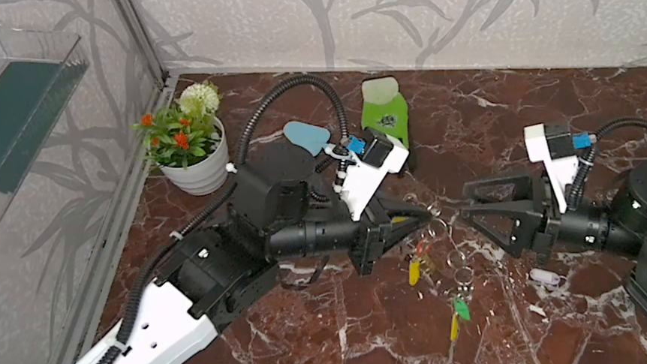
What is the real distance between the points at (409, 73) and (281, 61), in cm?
29.5
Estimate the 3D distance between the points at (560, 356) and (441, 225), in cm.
36.8
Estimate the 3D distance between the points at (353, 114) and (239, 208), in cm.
64.7
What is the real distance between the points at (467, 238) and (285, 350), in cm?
35.3
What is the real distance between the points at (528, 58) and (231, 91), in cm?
66.6
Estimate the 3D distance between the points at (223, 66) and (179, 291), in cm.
85.6
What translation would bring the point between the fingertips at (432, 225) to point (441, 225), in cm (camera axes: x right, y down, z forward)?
1.1, 0.2, 0.9
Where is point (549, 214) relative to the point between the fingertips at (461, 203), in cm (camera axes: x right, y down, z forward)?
8.7, 0.6, -4.2
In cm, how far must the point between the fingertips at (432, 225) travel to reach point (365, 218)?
10.1
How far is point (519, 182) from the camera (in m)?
0.63
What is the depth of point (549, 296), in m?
0.91
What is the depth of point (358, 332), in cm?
87.3
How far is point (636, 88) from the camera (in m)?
1.20
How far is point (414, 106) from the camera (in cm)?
117.2
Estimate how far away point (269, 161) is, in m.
0.52
